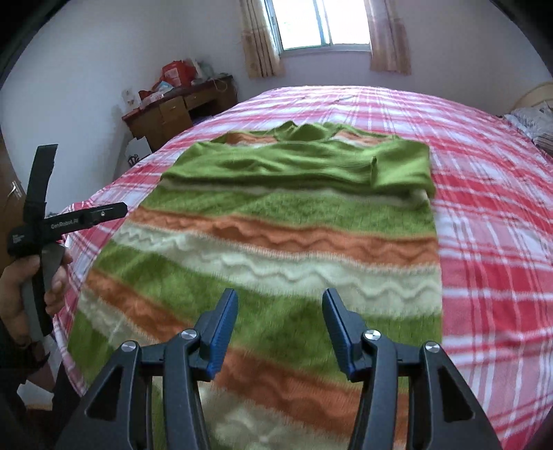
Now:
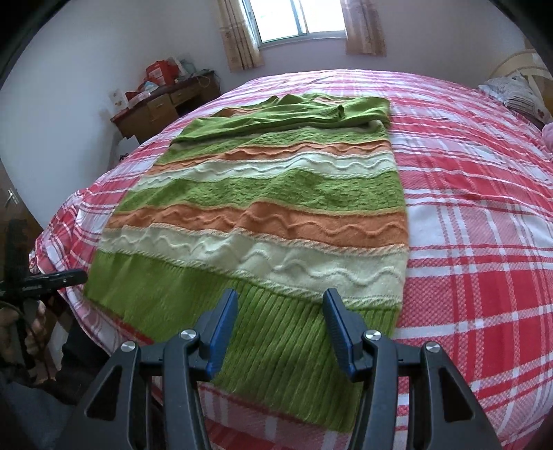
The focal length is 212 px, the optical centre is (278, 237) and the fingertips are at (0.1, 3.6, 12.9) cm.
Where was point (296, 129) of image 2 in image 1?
[313, 192]
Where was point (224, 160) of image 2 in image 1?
[212, 237]
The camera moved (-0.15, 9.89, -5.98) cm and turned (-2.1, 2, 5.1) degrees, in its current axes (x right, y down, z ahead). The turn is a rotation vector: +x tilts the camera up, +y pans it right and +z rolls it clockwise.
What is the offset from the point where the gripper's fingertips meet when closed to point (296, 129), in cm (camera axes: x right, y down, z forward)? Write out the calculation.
Match in image 1: (313, 192)
Lens distortion: too large to triangulate
Estimated depth: about 28.4 cm
Right of the camera: about 2.6 cm
Down from the camera: about -15.9 cm
Offset = (right, down, depth) - fingertips = (2.6, -15.9, 28.4) - (0.1, 3.6, 12.9) = (2.5, -19.5, 15.5) cm
Is that point where the fingertips would close? no
